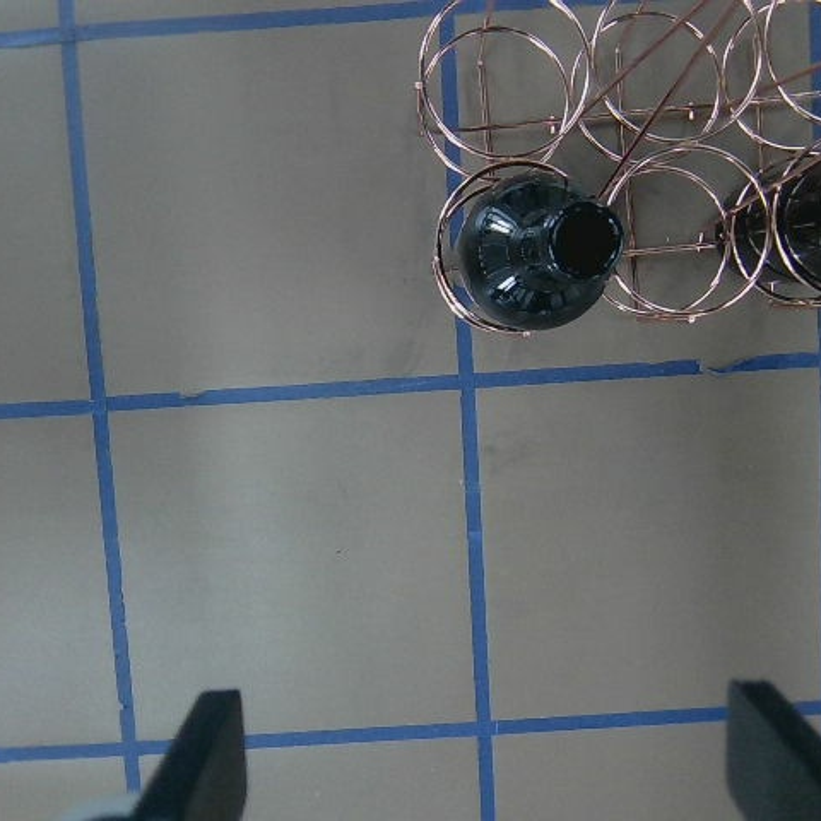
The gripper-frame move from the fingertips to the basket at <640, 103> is 5.0 inches right, 8.7 inches up and 14.3 inches forward.
